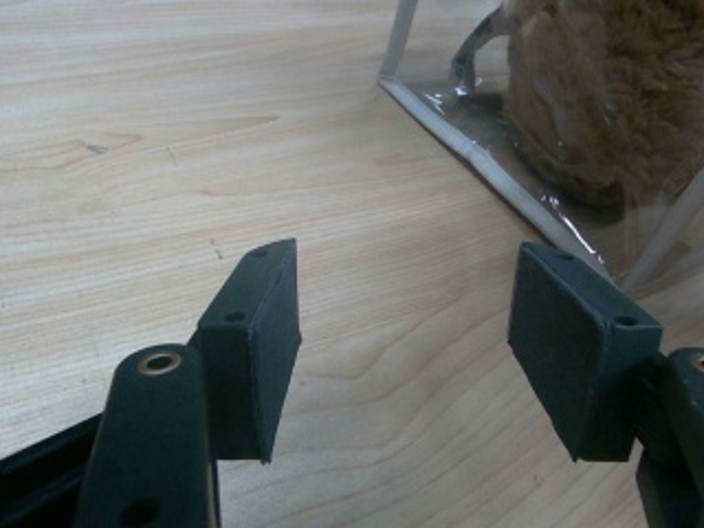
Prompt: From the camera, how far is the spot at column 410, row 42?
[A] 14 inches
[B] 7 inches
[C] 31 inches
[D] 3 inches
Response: [A] 14 inches

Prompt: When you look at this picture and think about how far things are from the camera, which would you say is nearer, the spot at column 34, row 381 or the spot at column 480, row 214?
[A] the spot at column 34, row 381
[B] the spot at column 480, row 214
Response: [A] the spot at column 34, row 381

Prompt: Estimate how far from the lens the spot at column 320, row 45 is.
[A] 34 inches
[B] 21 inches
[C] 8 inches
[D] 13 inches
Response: [D] 13 inches

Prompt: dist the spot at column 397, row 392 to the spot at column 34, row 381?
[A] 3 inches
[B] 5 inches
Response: [B] 5 inches

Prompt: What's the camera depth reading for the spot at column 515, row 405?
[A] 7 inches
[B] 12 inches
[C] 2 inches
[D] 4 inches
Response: [A] 7 inches

